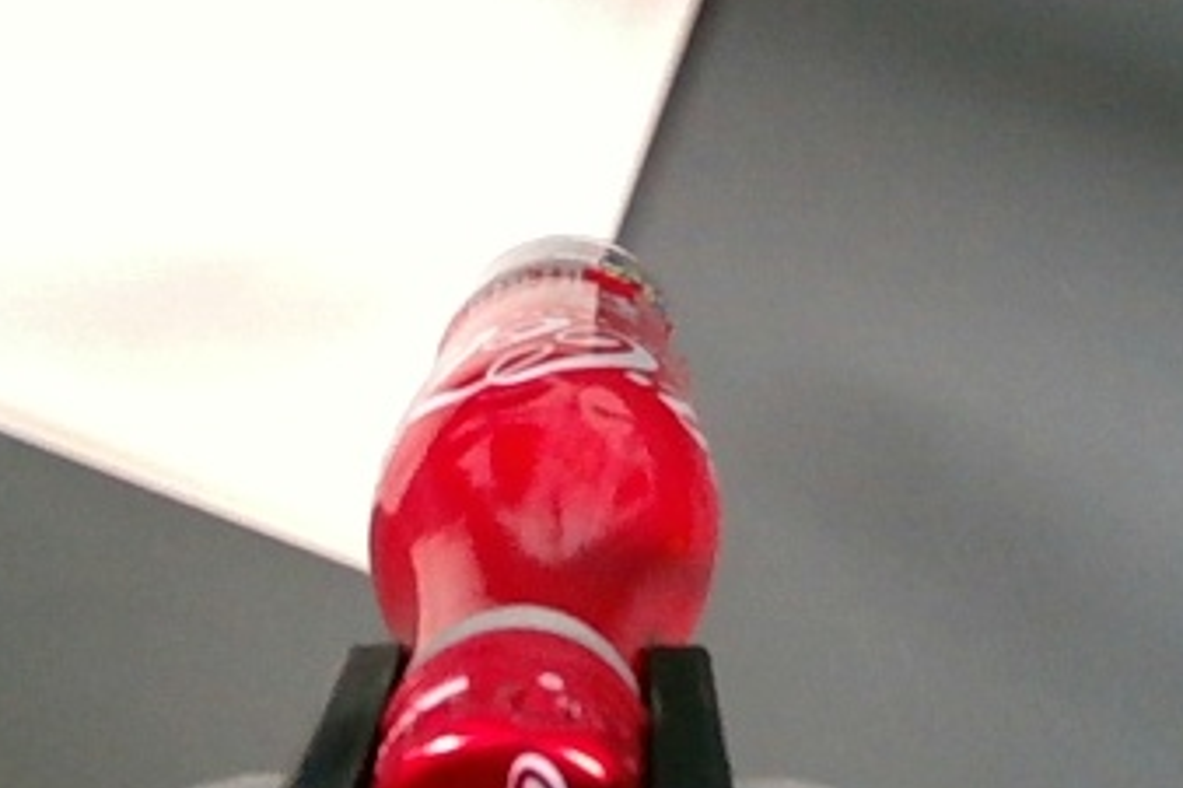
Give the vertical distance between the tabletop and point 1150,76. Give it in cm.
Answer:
0.0 cm
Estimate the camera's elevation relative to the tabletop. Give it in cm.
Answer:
48.5 cm
